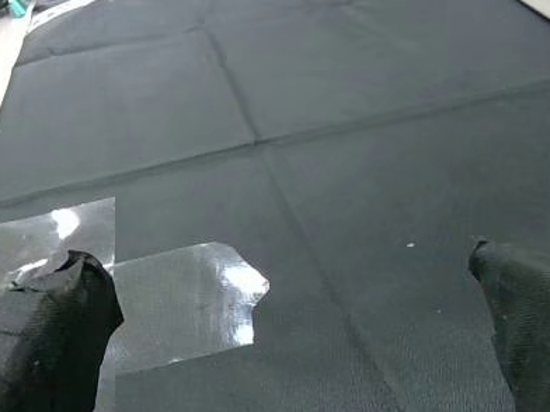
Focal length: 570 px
Question: Which of the two, the spot at pixel (400, 122) or the spot at pixel (159, 411), is further from the camera?
Answer: The spot at pixel (400, 122)

Question: distance camera the spot at pixel (247, 34)
Answer: 45.1 cm

Question: How much distance separates the camera from the spot at pixel (98, 203)?
Answer: 28.0 cm

Question: Let me know the depth of the spot at pixel (181, 17).
Answer: 50.6 cm

Question: From where this photo was taken, how far away is the spot at pixel (87, 335)?
Answer: 8.7 cm

Question: What's the spatial distance between the spot at pixel (152, 129) and the spot at pixel (247, 34)?
Answer: 15.1 cm

Question: Measure how far the spot at pixel (98, 203) and the spot at pixel (159, 411) are from each other.
Answer: 13.0 cm

Question: What's the depth of the spot at pixel (152, 129) in this frame?
Answer: 33.8 cm

